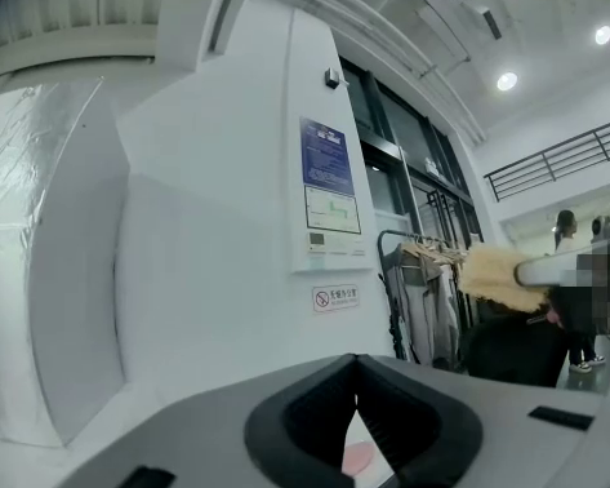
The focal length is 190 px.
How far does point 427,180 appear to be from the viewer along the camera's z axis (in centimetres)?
224.1

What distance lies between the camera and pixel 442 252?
109.5 centimetres

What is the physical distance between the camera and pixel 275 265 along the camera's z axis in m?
0.747

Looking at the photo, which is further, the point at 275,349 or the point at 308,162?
the point at 308,162

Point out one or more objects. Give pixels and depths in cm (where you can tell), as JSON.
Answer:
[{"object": "pink plate", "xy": [355, 456]}, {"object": "sponge", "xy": [498, 276], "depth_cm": 12.7}]

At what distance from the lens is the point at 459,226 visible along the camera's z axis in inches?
100.96

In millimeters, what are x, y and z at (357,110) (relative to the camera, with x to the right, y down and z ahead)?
(629, -1814, 2298)

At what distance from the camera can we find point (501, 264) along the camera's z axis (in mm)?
128

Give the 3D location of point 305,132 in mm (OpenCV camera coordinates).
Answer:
(-18, -594, 982)

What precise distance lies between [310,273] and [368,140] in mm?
1588

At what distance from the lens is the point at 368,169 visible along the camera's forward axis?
1882mm

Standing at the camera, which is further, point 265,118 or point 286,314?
point 265,118

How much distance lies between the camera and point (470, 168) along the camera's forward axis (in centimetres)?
342.2

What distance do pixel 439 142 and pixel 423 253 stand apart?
367.4 centimetres

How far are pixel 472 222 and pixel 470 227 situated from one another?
0.309 metres

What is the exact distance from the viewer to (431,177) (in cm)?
226.1

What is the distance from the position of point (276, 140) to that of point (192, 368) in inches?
39.17

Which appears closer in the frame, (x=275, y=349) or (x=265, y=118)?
(x=275, y=349)
